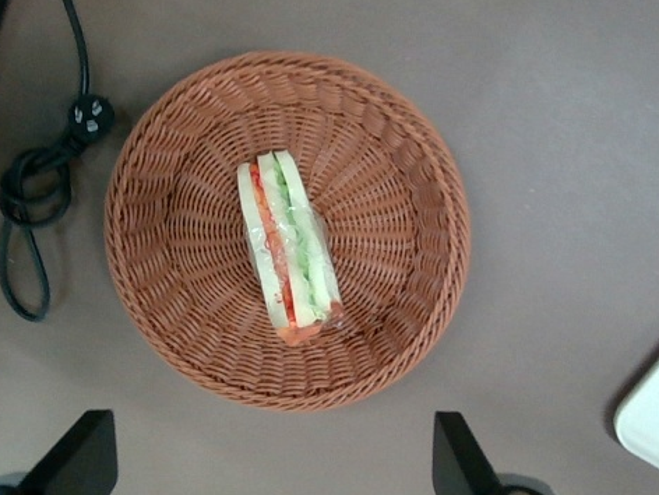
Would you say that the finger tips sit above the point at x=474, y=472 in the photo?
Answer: Yes
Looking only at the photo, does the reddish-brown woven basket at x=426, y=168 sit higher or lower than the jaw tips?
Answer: Higher
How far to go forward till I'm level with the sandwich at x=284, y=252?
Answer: Approx. 229 mm
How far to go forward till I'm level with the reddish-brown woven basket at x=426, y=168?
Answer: Approx. 263 mm
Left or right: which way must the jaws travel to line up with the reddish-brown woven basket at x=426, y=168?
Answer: Right
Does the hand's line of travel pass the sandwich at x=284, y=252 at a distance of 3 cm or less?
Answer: Yes
